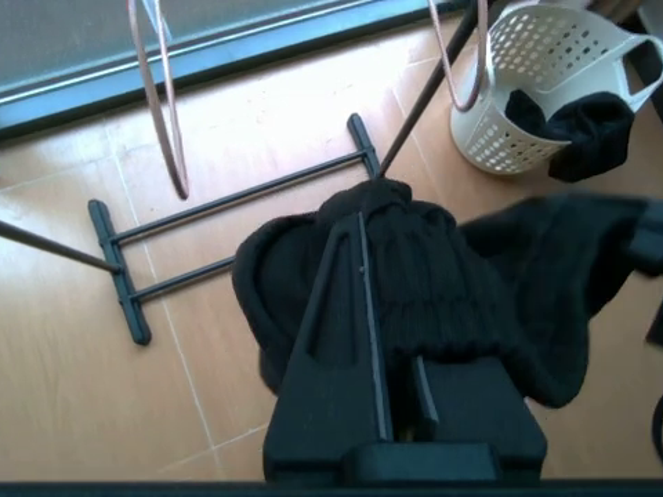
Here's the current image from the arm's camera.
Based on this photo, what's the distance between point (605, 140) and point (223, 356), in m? 1.078 m.
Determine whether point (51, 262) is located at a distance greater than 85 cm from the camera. Yes.
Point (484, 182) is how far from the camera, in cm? 133.7 cm.
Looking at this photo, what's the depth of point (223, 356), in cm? 117.3 cm.
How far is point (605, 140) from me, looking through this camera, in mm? 1034 mm.
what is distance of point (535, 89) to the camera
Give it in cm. 135.5 cm.
